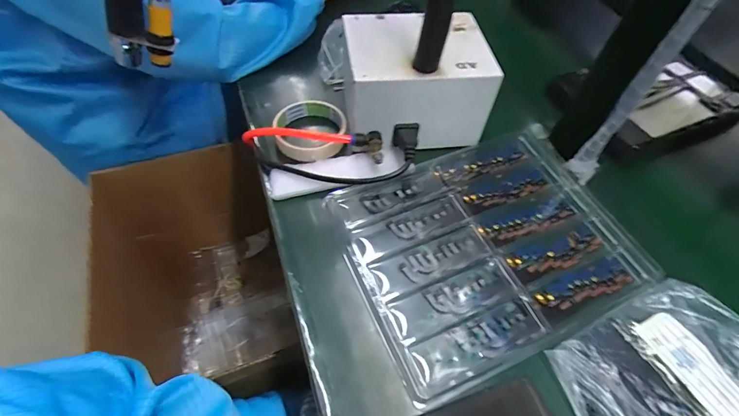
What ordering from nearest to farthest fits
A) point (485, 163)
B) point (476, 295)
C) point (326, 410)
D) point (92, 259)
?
point (326, 410) < point (476, 295) < point (485, 163) < point (92, 259)

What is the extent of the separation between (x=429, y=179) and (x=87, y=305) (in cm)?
81.7

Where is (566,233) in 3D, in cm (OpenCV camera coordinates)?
(21.0, 2.7, 40.6)

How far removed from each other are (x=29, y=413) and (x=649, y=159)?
25.69 inches

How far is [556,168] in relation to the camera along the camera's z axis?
464 millimetres

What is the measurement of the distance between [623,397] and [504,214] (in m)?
0.19

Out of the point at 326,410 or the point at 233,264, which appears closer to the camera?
the point at 326,410

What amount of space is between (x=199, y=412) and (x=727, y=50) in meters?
1.80

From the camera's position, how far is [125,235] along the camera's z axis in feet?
2.62

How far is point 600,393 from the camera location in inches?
12.06

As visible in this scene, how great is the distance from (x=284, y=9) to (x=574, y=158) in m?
0.45

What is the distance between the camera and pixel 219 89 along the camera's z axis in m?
0.57

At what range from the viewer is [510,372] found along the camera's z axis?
313 millimetres

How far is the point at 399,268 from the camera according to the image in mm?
369

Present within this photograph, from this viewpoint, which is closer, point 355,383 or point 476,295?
point 355,383

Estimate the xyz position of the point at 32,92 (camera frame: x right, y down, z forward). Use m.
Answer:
(-0.489, -0.168, 0.554)

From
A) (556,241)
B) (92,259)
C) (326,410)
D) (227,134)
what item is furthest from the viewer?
(92,259)

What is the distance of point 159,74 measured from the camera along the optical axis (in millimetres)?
560

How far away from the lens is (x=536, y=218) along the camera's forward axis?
0.42 m

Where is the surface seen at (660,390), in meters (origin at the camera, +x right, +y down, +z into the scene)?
(0.232, 0.145, 0.303)

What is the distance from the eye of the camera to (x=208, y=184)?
2.585 feet

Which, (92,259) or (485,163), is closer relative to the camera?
(485,163)

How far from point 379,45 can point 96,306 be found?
82.6 centimetres
